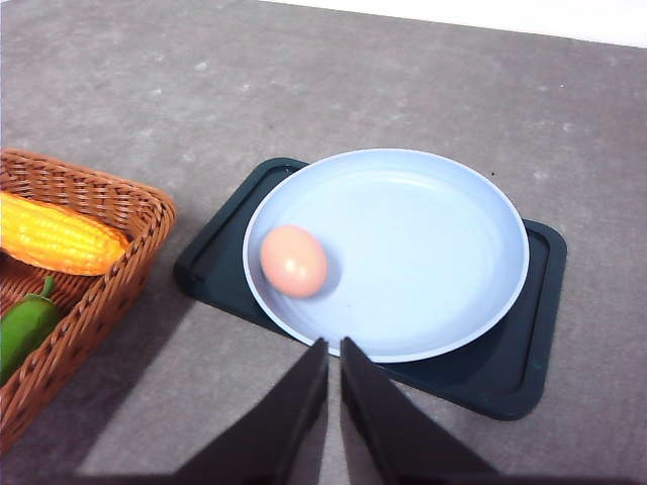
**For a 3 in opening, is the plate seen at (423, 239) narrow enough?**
No.

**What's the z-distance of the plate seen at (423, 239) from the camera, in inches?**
13.7 in.

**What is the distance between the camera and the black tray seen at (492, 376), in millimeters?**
282 mm.

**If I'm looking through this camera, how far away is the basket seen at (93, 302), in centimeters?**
26.4 cm.

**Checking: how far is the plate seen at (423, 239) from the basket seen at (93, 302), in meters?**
0.226 m.

